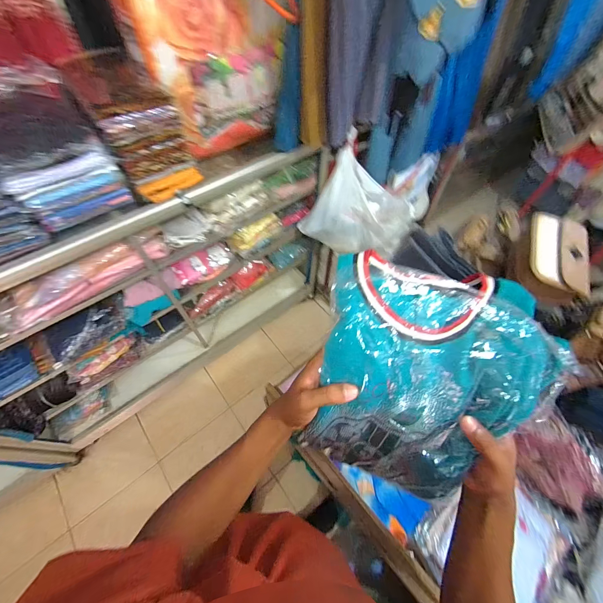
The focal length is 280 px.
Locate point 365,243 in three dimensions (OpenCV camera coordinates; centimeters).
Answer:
(28.2, -25.5, 120.8)

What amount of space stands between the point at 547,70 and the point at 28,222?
2492mm

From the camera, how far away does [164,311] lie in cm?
108.0

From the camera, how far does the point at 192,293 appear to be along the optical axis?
114.1 cm

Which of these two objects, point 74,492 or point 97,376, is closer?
point 97,376

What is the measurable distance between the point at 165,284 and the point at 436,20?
1.012 metres

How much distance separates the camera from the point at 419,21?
19.24 inches

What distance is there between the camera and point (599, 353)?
2.106ft

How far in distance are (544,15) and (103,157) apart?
211.2 cm

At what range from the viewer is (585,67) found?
53.20 inches

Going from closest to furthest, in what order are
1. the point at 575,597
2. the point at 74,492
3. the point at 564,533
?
the point at 575,597 → the point at 564,533 → the point at 74,492

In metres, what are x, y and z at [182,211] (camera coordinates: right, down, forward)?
(-0.349, -0.266, 0.811)

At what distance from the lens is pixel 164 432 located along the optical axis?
138.8cm

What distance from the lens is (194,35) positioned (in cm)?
64.7

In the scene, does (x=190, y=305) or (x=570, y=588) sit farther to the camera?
(x=190, y=305)

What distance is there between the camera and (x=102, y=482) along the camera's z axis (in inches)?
49.22

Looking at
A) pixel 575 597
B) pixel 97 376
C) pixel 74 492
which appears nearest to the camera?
pixel 575 597

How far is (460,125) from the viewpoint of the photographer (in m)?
1.321

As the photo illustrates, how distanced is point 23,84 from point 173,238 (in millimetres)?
473

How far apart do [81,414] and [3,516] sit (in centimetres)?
45.4

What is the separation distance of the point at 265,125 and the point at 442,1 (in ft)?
1.742

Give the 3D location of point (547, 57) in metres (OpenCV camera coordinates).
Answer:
(1.355, -1.342, 1.517)
